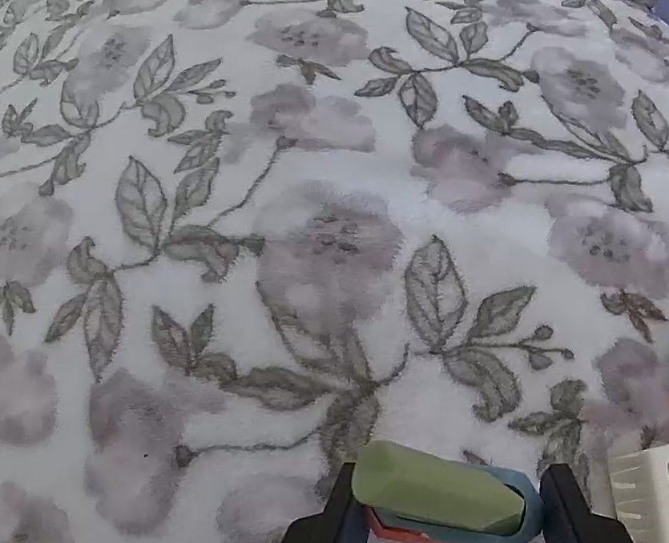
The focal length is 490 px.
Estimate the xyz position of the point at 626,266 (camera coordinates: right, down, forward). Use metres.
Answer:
(0.139, -0.006, 0.207)

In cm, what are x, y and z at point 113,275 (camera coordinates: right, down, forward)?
(-10.2, -0.1, 21.1)

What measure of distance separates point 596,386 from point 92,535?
0.729 feet

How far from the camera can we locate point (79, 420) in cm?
18.3

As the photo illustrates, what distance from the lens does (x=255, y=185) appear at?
22.8 cm

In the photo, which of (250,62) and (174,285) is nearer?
(174,285)

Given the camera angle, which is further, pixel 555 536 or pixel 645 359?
pixel 645 359

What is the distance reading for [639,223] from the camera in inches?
8.32

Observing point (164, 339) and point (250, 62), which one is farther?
point (250, 62)

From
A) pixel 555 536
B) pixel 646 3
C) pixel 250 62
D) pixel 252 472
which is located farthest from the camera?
pixel 646 3

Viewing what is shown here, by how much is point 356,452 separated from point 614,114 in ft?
0.794

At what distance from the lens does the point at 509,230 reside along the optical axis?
0.215m

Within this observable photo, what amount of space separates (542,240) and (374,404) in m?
0.108

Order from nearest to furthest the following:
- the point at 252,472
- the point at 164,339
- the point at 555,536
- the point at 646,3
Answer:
the point at 555,536, the point at 252,472, the point at 164,339, the point at 646,3

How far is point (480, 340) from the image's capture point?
193 millimetres

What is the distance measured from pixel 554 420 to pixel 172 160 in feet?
0.707

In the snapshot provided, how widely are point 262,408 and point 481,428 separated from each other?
86mm

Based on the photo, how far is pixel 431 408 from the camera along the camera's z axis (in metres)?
0.182

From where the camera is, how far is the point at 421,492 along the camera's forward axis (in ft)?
0.289

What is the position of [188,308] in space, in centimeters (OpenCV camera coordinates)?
(-6.2, 1.4, 20.2)

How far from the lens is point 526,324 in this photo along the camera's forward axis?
0.195m

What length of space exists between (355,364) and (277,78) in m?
0.165

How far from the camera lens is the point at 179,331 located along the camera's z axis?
198 mm
